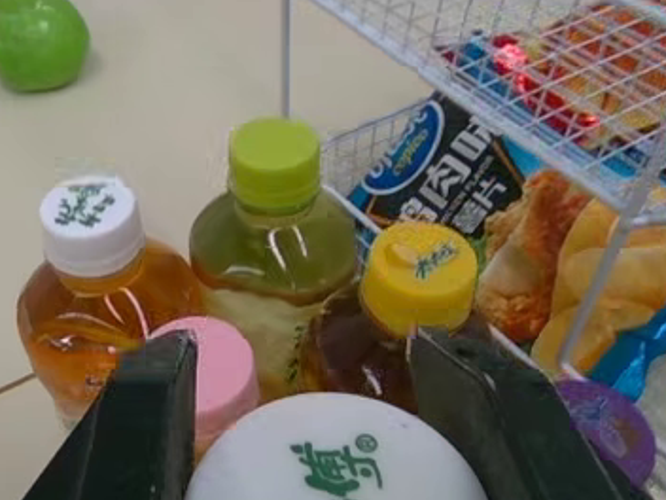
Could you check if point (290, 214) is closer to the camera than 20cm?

no

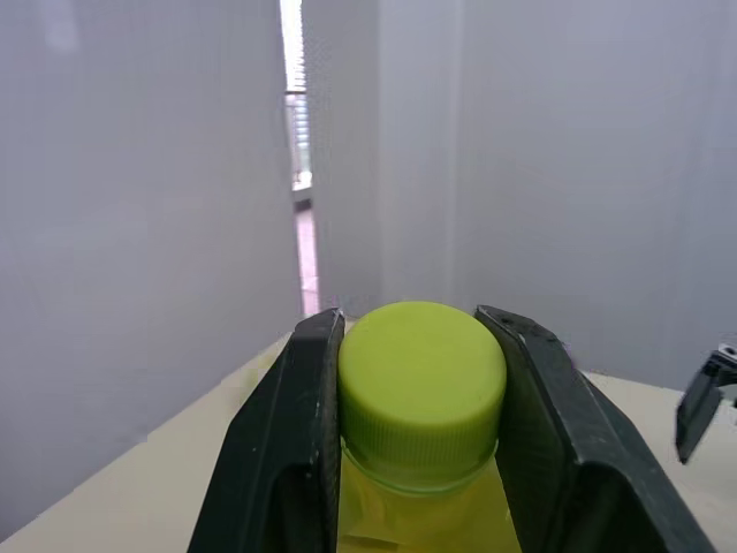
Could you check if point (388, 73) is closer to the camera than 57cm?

no

